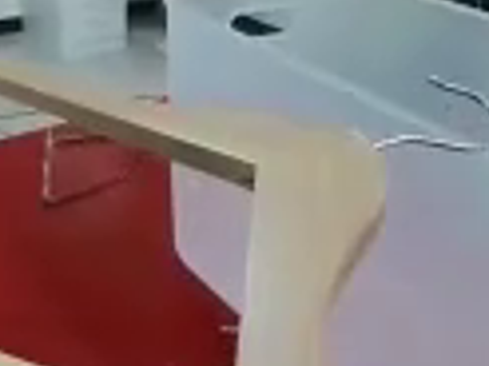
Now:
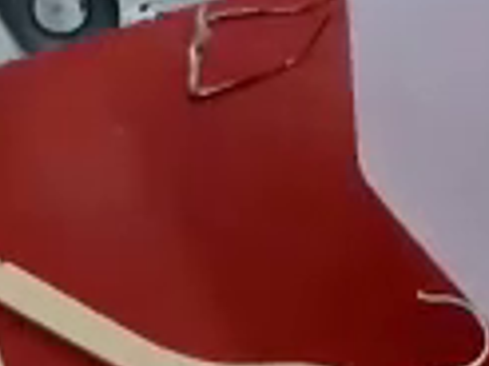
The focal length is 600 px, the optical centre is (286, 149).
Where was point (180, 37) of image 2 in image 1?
[33, 154]
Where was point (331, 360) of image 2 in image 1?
out of view
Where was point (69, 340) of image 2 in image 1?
out of view
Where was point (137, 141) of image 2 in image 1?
[4, 237]
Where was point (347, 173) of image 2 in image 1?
[166, 257]
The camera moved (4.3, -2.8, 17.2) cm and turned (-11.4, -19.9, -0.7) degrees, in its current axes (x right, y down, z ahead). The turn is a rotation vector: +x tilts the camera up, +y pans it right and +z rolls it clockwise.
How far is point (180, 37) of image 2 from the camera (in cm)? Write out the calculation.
Match in image 1: (33, 154)
Lens distortion: too large to triangulate
Depth by eye ~ 56.0 cm
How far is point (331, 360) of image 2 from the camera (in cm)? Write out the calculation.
Match in image 1: out of view, so can't triangulate
Depth by eye ~ 28.7 cm
